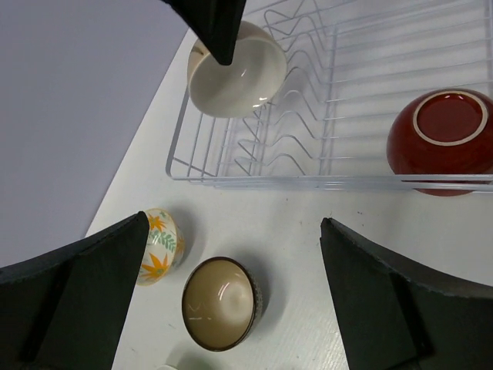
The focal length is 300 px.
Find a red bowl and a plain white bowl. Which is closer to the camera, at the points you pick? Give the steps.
Red bowl: pixel (441, 135), depth ~ 28.2 cm
Plain white bowl: pixel (223, 92), depth ~ 36.6 cm
Comparison: 28.2 < 36.6
Closer: red bowl
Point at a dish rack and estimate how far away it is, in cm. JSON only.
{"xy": [363, 57], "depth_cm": 45.0}
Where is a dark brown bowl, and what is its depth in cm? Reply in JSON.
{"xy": [221, 301], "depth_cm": 42.8}
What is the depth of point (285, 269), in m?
0.41
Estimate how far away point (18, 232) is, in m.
0.55
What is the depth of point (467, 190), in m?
0.31
